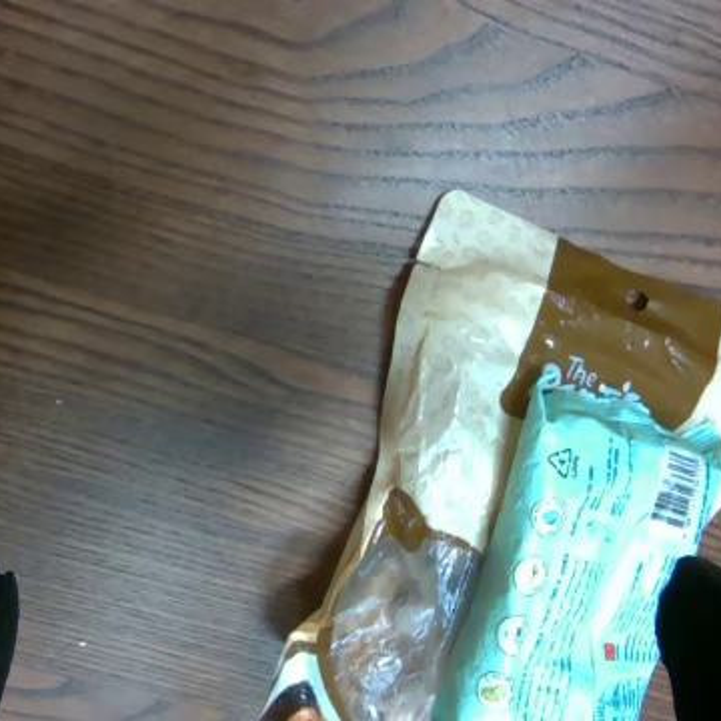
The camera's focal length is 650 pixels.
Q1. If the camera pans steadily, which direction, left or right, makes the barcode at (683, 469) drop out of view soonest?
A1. left

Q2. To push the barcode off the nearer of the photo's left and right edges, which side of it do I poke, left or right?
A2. left

